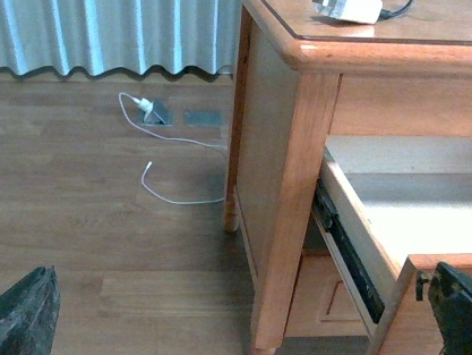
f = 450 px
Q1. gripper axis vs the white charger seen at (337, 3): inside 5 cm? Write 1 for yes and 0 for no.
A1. 0

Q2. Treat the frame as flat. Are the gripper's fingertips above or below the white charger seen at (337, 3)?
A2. In the frame, the gripper's fingertips are below the white charger seen at (337, 3).

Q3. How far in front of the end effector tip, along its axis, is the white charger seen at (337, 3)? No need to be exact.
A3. Estimated 0.35 m.

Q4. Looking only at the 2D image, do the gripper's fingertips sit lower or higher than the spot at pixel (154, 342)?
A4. The gripper's fingertips are higher in the 2D image.

